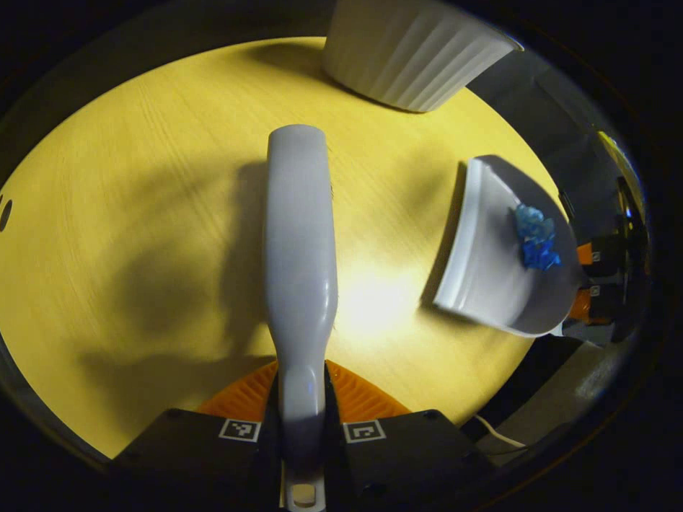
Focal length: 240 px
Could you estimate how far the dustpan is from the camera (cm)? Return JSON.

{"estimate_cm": 20}

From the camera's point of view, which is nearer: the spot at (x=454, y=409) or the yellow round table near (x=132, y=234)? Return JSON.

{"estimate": "yellow round table near (x=132, y=234)"}

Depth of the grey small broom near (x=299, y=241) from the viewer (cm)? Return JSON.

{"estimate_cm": 10}

